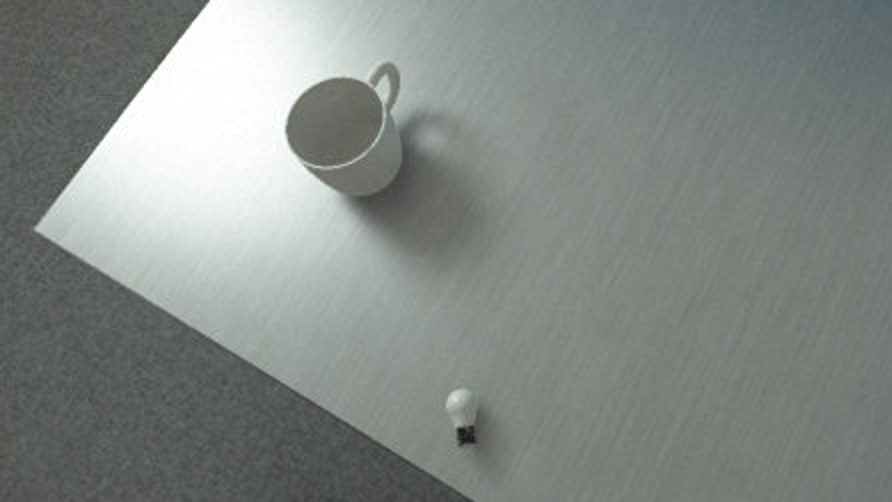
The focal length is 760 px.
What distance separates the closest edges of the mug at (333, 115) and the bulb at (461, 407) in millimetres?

approx. 176 mm

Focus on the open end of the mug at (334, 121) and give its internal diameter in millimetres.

approx. 77 mm

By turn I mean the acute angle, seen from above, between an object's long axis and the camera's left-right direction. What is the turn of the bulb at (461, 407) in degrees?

approx. 83 deg

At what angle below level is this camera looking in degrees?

approx. 67 deg

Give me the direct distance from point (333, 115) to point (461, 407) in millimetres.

approx. 264 mm

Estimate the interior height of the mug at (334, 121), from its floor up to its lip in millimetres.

approx. 63 mm

